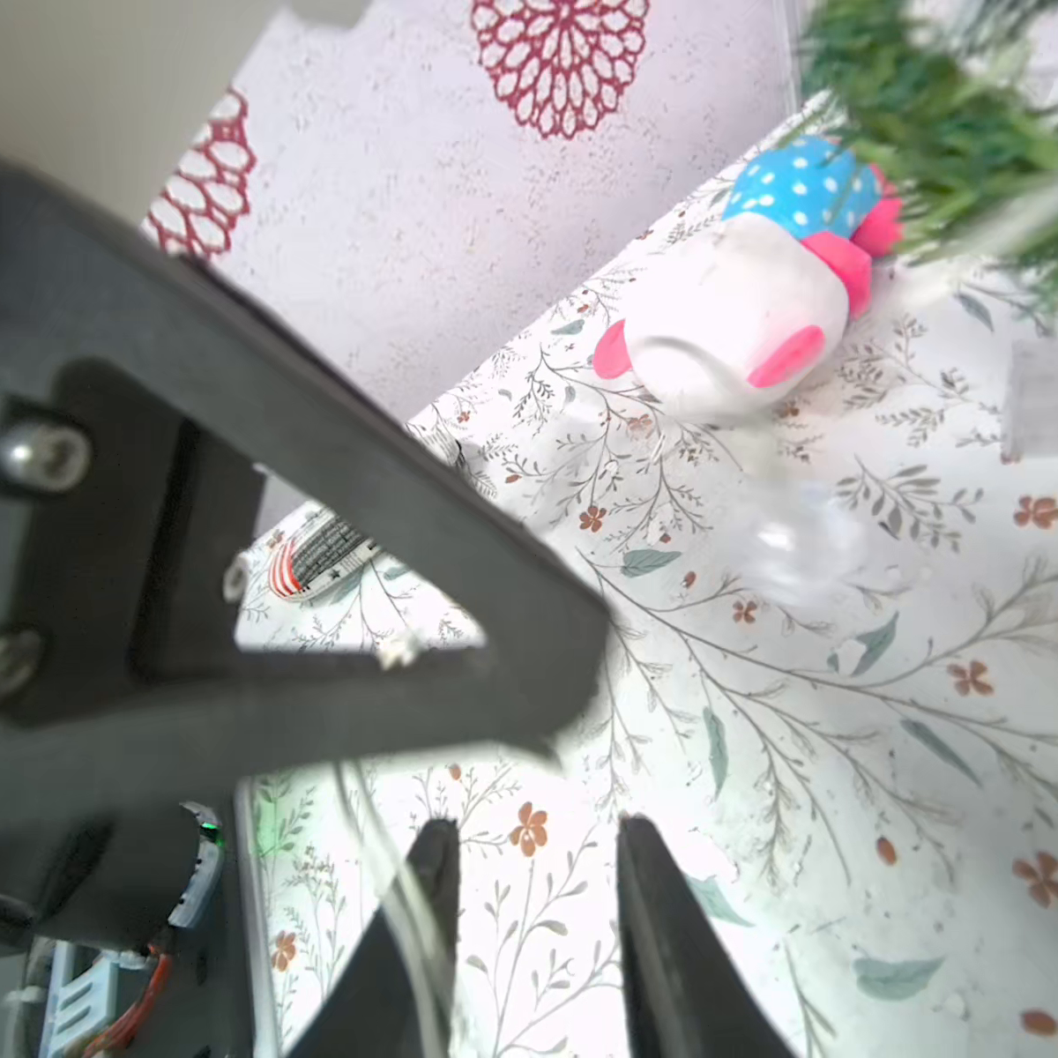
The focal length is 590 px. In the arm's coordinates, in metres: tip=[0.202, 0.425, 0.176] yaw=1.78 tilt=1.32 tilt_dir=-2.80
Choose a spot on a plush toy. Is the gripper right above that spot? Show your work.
Plush toy: at (748, 299)
Spot straight below the gripper: (542, 855)
Error right in the picture ≈ 0.082 m
Error up in the picture ≈ 0.266 m
Picture right, in the arm's axes = (cos(yaw), sin(yaw)) = (cos(1.78), sin(1.78)) = (-0.208, 0.978)
Picture up, in the arm's axes = (-sin(yaw), cos(yaw)) = (-0.978, -0.208)
Move = error right × picture right + error up × picture up = 0.082 × (-0.208, 0.978) + 0.266 × (-0.978, -0.208) = (-0.277, 0.025) m
New position = tip + move = (0.202, 0.425) + (-0.277, 0.025) = (-0.075, 0.450) m
Distance to move = √((-0.277)² + 0.025²) = 0.278 m
Lined up (within 0.02 m)? 0.278 ≥ 0.02, so no
